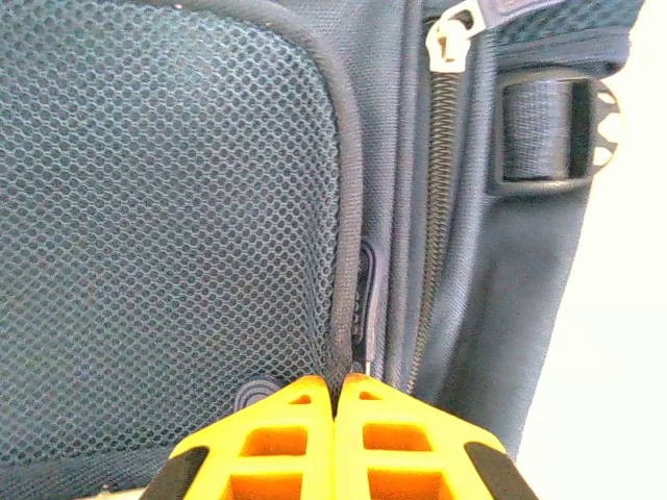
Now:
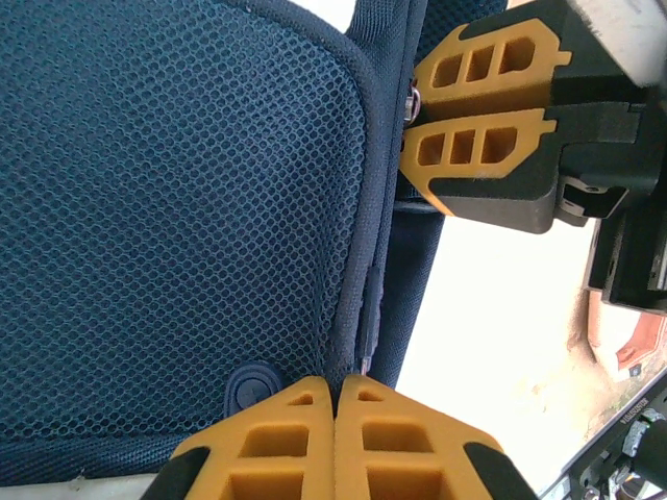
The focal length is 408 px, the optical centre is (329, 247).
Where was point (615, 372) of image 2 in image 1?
out of view
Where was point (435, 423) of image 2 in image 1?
on the gripper
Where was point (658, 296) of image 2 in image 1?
moved
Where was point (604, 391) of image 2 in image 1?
out of view
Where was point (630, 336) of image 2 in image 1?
out of view
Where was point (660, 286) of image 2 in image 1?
out of view
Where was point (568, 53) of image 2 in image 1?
out of view
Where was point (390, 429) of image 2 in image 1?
on the gripper
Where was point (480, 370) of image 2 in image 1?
out of view
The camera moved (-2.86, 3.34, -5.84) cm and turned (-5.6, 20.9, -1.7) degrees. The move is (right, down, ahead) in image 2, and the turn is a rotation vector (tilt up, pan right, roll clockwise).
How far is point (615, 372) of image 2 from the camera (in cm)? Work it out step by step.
Match in image 1: out of view, so can't triangulate
Depth by eye: about 33.7 cm
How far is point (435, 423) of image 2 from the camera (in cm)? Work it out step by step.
Match in image 1: it moves with the camera, so can't triangulate
Depth by eye: about 6.8 cm
